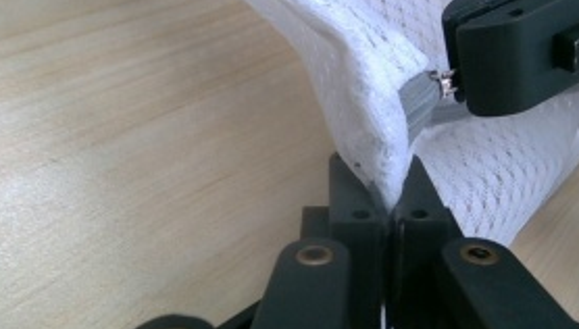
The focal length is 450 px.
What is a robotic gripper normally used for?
It is normally used for grasping, holding and moving objects.

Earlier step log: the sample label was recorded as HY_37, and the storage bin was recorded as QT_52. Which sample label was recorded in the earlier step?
The recorded sample label was HY_37.

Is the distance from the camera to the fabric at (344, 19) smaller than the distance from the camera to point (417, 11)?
Yes.

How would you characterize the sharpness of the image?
The image is somewhat soft and grainy, with limited fine detail.

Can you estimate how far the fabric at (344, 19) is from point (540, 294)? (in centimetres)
6.1 cm.

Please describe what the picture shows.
A black gripper is pinching a piece of white textured fabric above a light wood-grain surface, with another black mechanical part visible at the upper right.

